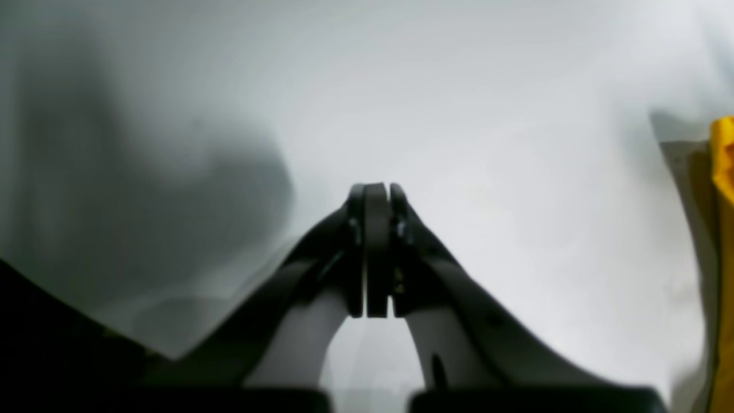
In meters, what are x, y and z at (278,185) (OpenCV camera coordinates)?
(-0.059, -0.015, 0.195)

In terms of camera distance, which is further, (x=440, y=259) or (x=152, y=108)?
(x=152, y=108)

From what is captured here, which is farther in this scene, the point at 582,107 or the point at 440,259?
the point at 582,107

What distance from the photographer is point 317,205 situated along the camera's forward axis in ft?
0.63

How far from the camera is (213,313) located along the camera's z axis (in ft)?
0.60

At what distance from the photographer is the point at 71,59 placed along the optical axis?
0.687 feet

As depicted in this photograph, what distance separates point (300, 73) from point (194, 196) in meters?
0.10

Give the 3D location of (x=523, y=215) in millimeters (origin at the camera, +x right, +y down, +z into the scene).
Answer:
(92, 4, 192)

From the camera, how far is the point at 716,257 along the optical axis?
18.8cm

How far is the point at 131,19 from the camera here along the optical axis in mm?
215

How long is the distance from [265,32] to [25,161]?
6.98 inches

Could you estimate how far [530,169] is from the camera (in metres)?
0.20

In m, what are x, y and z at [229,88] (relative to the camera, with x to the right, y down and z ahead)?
(-0.096, -0.081, 0.207)

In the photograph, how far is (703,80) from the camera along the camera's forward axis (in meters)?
0.21

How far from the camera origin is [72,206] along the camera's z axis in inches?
7.60

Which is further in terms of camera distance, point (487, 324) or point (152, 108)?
point (152, 108)

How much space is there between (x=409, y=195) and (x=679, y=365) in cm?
18.5

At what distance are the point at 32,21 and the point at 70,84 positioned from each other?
61mm

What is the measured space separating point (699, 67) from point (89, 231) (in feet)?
1.36

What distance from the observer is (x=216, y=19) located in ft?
0.71

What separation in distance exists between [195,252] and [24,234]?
0.11 meters
